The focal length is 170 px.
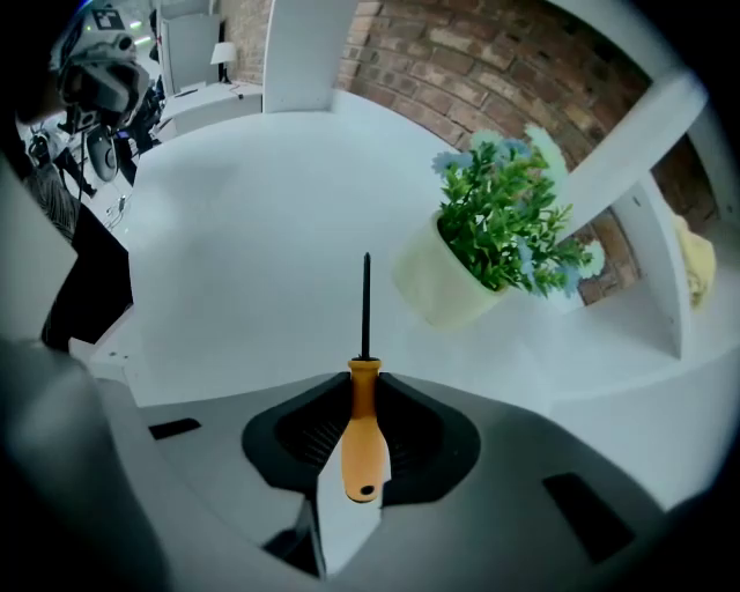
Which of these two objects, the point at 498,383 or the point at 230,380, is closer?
the point at 230,380

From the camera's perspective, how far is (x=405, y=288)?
19.4 cm

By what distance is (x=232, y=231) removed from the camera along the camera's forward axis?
0.17 m

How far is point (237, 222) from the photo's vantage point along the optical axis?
181mm

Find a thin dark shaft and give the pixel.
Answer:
(367, 306)

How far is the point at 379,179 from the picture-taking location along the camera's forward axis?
28.6cm

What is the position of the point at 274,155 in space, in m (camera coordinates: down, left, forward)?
(-0.244, 0.166, 0.252)

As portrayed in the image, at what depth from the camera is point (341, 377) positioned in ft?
0.33

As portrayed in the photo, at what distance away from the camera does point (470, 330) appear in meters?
0.21

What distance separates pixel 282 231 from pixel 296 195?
0.07 metres

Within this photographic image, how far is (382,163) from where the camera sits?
315mm

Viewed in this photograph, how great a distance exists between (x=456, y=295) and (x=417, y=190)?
24.9 cm

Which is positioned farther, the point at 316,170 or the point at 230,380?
the point at 316,170

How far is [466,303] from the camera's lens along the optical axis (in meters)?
0.15

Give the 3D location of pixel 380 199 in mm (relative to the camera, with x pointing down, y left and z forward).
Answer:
(-144, -25, 262)

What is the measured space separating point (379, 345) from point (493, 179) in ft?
0.59

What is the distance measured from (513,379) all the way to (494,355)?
0.195 feet

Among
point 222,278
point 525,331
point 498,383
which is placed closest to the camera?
point 222,278
